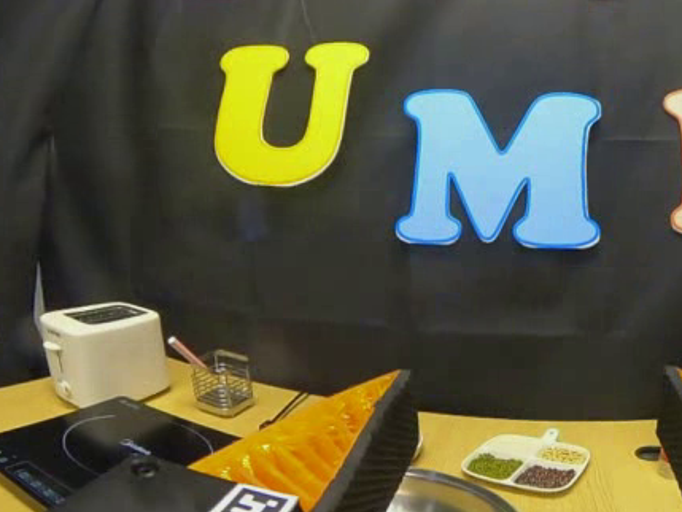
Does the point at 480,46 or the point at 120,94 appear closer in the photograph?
the point at 480,46

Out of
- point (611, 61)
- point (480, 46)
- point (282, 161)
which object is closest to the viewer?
point (611, 61)

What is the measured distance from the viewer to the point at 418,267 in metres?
0.90

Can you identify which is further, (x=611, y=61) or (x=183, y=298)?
(x=183, y=298)

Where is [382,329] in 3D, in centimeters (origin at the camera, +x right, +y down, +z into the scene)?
(6.9, 15.1, 92.6)

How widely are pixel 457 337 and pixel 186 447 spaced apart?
0.51 m

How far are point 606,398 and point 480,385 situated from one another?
0.731ft

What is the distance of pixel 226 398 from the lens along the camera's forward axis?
0.82m

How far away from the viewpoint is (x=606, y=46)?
2.512 feet

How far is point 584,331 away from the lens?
2.598 ft

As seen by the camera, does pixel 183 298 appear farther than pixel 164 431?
Yes

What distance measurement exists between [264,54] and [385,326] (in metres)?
0.66

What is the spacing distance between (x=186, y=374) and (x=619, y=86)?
1042 mm

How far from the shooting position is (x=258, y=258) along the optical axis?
1.01 metres

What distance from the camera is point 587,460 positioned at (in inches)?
24.33

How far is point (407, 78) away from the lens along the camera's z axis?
0.90m

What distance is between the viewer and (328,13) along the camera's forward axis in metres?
0.97

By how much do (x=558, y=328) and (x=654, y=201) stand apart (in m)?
0.30

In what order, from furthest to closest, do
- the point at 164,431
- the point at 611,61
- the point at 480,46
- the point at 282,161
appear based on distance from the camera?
1. the point at 282,161
2. the point at 480,46
3. the point at 611,61
4. the point at 164,431

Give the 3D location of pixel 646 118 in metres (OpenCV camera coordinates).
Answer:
(0.525, -0.268, 0.740)

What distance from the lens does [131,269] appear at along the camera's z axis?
108.4 cm

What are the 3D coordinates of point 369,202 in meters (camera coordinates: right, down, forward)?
(0.052, -0.109, 0.926)

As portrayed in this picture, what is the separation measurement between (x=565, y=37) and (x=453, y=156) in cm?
33.8
